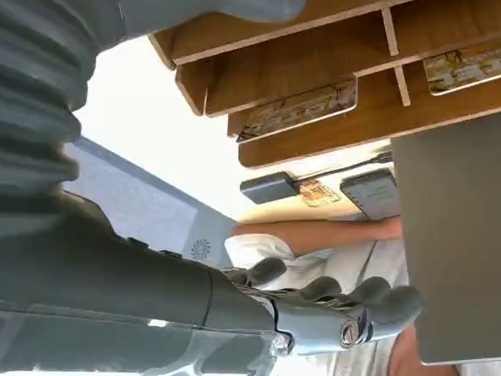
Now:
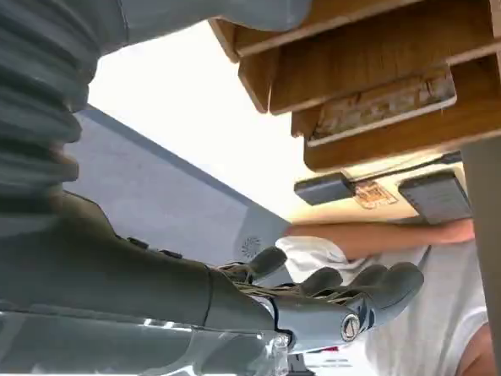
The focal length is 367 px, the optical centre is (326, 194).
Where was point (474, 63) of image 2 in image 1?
[382, 77]
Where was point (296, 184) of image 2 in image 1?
[241, 184]
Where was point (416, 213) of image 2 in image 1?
[358, 210]
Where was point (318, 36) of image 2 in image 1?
[249, 48]
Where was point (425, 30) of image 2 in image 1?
[339, 47]
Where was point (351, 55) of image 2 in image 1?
[278, 66]
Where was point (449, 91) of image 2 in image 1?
[352, 99]
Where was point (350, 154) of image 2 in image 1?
[278, 153]
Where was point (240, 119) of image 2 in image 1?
[183, 120]
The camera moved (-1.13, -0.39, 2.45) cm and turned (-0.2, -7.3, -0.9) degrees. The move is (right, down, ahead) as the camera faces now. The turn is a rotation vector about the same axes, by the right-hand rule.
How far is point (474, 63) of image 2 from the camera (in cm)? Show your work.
In image 1: (382, 77)
Lens distortion: small
Without the rotation = (382, 77) rotated by (0.2, 7.3, 0.9) degrees = (433, 74)
Disparity in x = 433 - 474 = -41 px
Pixels from centre = 433 - 326 = 107 px
Depth = (focal length · move right - pixels from centre · move ahead) / disparity = (367 · (-1.13) - 107 · 2.45) / (-41) = (-414.71 - 262.15) / (-41) = -676.86 / (-41) = 16.5 cm
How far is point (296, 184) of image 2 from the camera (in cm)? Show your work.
In image 1: (241, 184)
Lens distortion: small
Without the rotation = (241, 184) rotated by (0.2, 7.3, 0.9) degrees = (289, 182)
Disparity in x = 289 - 296 = -7 px, too small to triangulate
Depth by eye ≈ 49.1 cm
